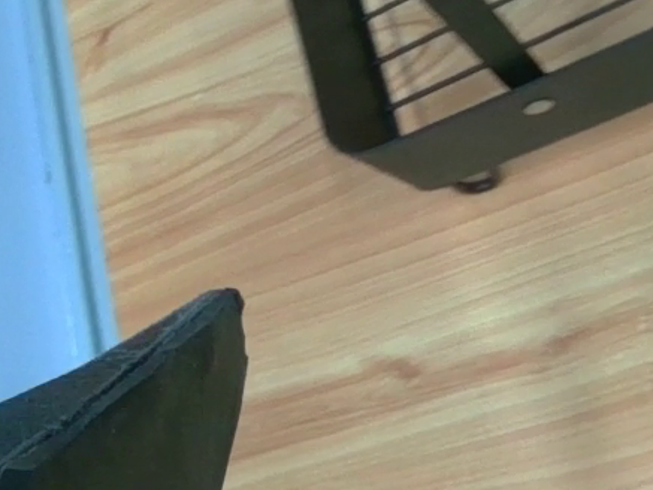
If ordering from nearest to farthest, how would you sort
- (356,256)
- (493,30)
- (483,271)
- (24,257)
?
1. (493,30)
2. (483,271)
3. (356,256)
4. (24,257)

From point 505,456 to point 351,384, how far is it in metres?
0.062

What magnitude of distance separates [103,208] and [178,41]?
0.074 m

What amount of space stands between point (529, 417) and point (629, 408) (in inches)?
1.31

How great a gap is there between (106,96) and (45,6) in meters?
0.110

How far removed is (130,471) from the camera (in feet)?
0.355

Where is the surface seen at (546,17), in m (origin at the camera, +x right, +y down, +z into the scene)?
(0.077, -0.080, 0.329)

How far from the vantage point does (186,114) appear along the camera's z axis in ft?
1.311

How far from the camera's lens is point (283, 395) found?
0.359 meters

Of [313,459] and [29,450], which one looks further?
[313,459]

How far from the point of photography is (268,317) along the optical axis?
36.7cm

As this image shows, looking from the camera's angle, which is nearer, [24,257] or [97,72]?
[97,72]

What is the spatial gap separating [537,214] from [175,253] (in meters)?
0.146

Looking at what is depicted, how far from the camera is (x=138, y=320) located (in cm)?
39.5

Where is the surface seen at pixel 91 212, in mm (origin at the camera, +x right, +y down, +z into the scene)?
(-94, -14, 420)

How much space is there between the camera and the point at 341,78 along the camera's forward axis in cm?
30.3

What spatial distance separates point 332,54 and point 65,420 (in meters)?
0.221

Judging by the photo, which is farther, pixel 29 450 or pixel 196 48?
pixel 196 48

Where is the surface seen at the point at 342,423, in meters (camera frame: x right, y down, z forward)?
(0.007, 0.062, 0.345)

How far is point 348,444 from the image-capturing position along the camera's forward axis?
1.126 feet

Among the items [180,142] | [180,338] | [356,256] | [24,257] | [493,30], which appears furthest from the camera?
[24,257]

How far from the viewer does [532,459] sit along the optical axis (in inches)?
12.19

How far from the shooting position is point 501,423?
1.039 feet
